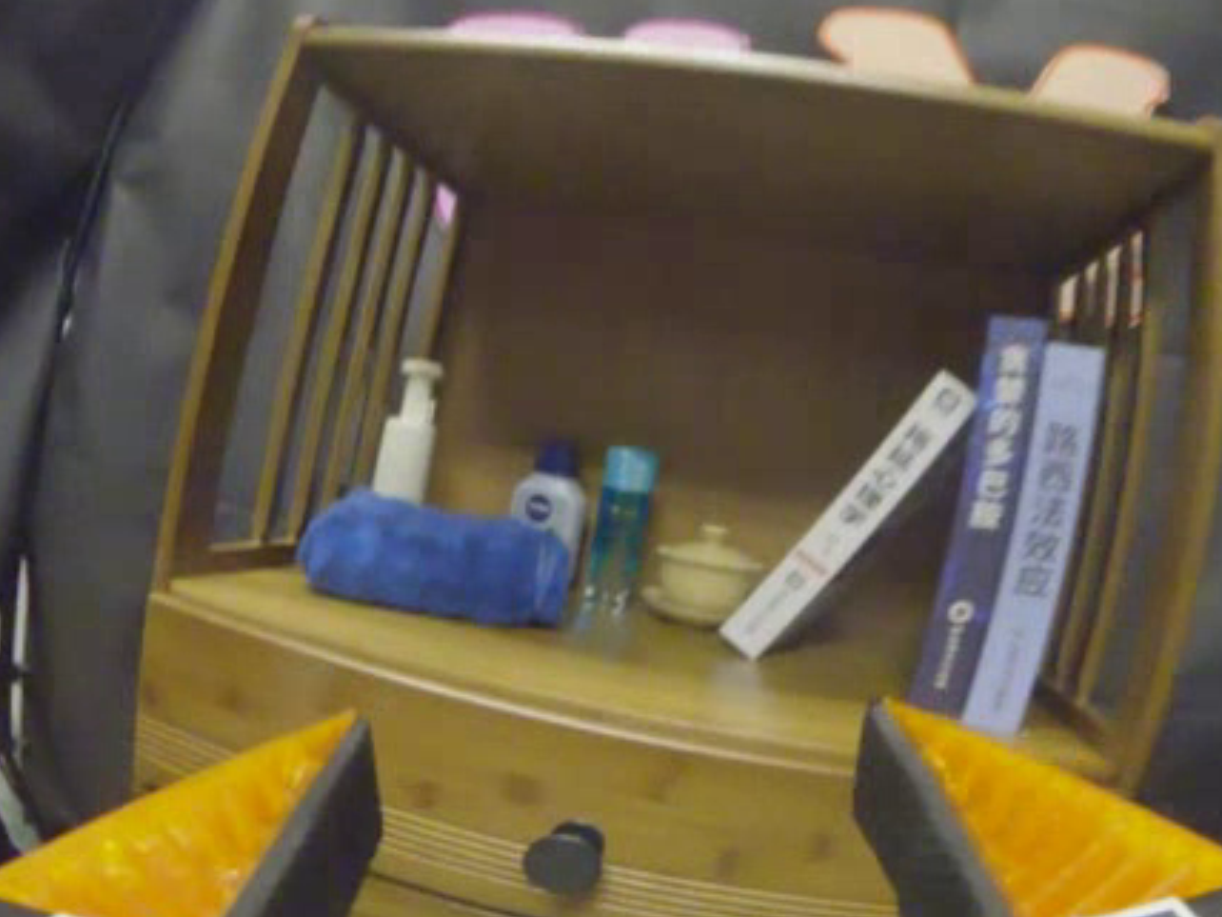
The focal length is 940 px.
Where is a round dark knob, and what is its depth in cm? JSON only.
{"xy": [569, 849], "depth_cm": 39.0}
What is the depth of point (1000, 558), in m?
0.499
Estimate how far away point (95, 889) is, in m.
0.079
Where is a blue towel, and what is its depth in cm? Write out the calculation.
Position in the image: (406, 555)
Opposite edges: (303, 535), (567, 583)
Span in the image = sqrt((567 - 303)^2 + (583 - 535)^2) = 268 px
Actual span ≈ 17.0 cm
Distance = focal length * actual span / span in the image = 940 * 17.0 / 268 = 59.6 cm
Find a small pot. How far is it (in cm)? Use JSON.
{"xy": [709, 569], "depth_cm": 66.5}
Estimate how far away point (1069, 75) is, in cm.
81.6
